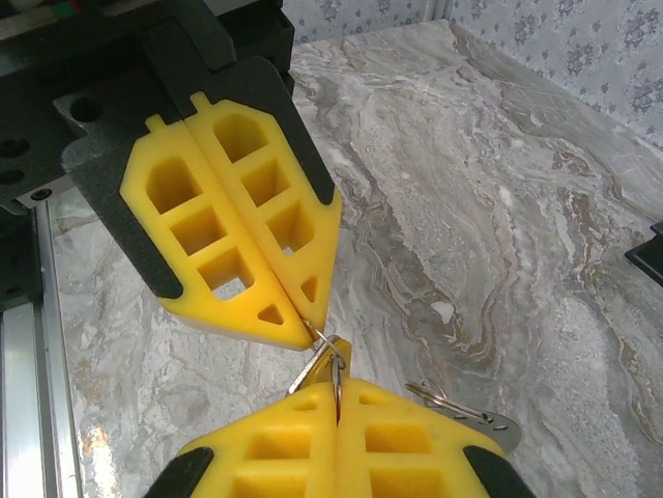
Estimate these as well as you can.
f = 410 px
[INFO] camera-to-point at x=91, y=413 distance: 284 mm
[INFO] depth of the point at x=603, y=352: 333 mm
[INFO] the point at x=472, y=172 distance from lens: 477 mm
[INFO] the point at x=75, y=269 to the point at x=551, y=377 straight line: 416 mm
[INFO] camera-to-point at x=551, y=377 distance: 317 mm
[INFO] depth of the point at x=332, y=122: 529 mm
